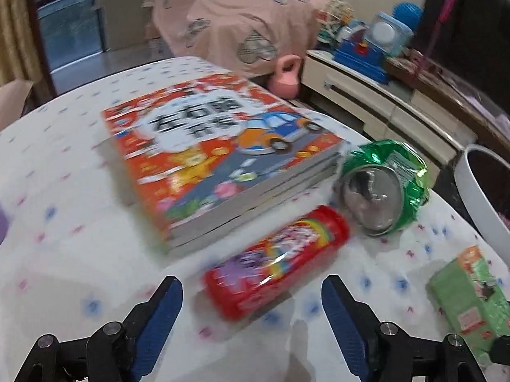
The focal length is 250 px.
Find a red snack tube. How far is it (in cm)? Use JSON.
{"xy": [278, 261], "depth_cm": 12.5}
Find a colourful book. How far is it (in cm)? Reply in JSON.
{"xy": [221, 147], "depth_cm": 17.8}
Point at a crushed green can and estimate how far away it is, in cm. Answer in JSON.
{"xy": [384, 188], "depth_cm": 15.3}
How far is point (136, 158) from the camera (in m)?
0.164
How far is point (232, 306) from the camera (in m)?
0.113
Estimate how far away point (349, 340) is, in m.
0.077
